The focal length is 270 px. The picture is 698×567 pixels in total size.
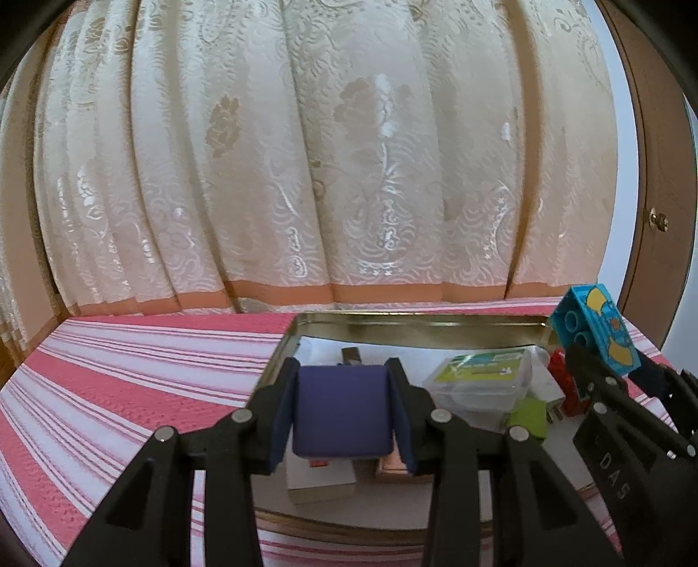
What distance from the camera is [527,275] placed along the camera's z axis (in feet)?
1.125

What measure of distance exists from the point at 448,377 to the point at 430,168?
0.752ft

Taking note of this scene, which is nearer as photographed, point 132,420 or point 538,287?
point 132,420

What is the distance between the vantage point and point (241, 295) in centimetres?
38.5

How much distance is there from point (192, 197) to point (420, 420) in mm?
352

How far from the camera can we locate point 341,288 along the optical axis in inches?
14.46

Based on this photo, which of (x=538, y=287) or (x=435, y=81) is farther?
(x=538, y=287)

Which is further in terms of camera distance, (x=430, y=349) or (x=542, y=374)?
(x=430, y=349)

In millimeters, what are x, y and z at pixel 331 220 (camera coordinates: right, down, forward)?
(-13, -98, 322)

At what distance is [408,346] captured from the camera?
0.273m

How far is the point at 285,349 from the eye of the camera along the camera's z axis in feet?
0.768

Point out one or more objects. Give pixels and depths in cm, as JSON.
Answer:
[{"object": "metal tray", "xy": [393, 325], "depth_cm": 26.7}, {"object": "dark blue block", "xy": [340, 415], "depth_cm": 9.5}, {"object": "green label", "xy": [480, 374], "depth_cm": 17.8}]

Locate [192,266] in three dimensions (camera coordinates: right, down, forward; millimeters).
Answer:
(-207, -44, 329)

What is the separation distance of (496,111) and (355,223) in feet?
0.793

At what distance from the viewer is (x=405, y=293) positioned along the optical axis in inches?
14.41

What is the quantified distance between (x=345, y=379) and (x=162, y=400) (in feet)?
0.760

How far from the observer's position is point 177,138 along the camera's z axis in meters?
0.248

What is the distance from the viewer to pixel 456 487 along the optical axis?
4.7 cm
